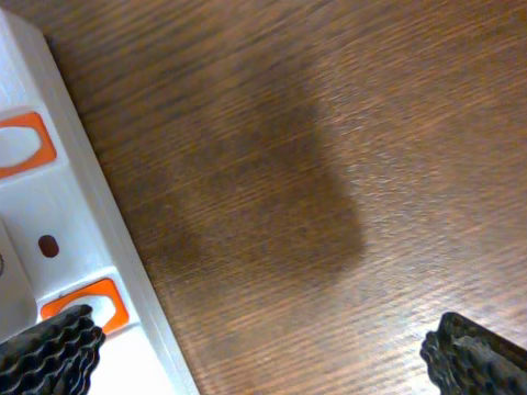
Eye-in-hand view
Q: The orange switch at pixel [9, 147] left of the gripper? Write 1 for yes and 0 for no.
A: 1
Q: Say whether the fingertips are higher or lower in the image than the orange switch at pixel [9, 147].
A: lower
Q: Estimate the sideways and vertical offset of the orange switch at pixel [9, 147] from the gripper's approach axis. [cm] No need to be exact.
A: left by 8 centimeters and up by 4 centimeters
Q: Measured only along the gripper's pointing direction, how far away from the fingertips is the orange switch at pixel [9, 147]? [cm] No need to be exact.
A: 3 centimeters
